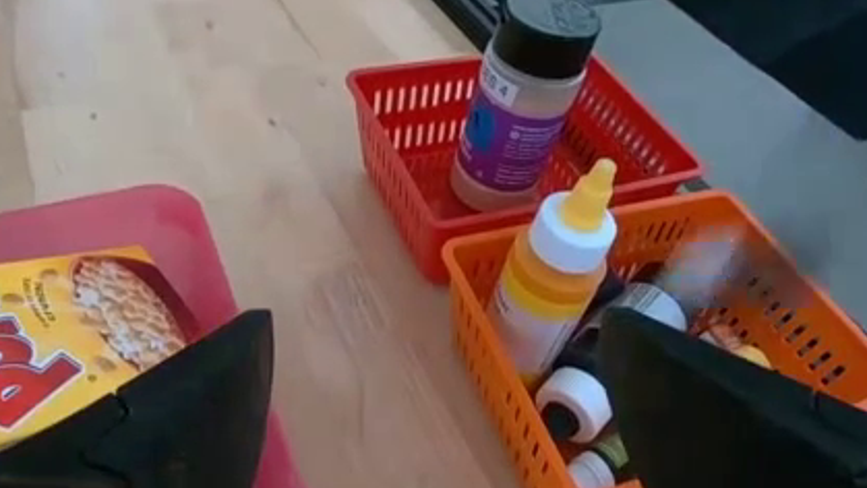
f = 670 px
range to the dark-lidded jar at (x=518, y=98) from gripper tips ... 8.6 inches.
